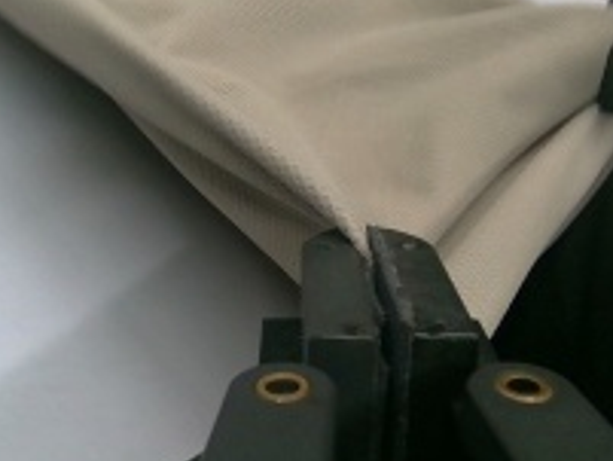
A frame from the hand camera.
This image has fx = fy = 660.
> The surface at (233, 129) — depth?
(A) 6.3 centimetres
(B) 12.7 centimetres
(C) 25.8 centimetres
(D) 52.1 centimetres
B
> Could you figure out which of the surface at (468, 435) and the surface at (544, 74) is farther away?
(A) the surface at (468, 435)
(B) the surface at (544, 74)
B
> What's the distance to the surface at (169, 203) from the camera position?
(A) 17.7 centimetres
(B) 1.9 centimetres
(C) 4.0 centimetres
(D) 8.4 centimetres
A
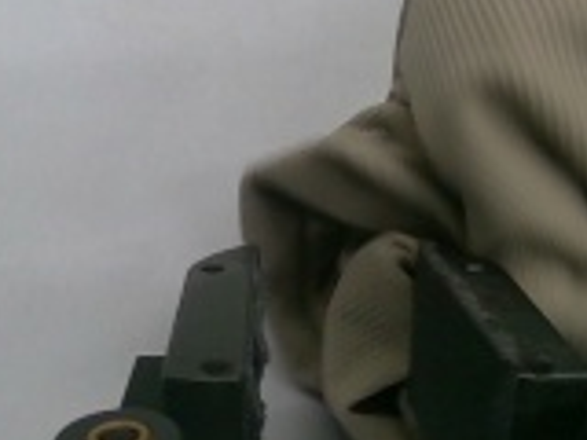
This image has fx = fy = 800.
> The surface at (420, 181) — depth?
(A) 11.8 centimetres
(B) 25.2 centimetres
A
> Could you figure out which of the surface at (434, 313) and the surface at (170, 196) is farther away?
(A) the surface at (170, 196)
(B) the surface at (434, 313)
A
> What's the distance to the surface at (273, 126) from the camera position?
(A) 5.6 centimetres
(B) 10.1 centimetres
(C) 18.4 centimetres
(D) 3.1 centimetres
C
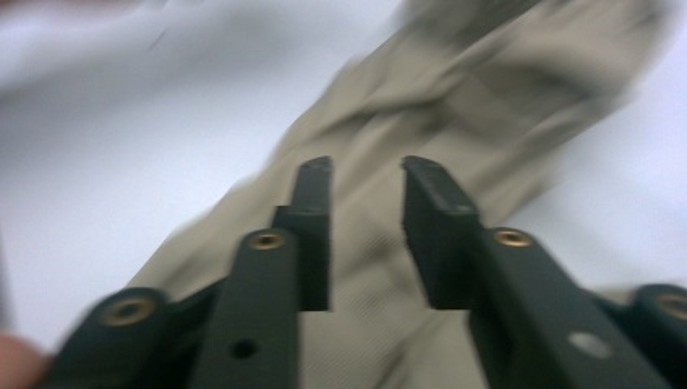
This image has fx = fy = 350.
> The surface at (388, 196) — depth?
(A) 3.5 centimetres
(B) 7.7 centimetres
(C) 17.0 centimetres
C
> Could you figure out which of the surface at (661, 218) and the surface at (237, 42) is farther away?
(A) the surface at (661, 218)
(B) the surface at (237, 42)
B
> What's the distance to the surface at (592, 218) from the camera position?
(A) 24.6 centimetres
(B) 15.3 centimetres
B
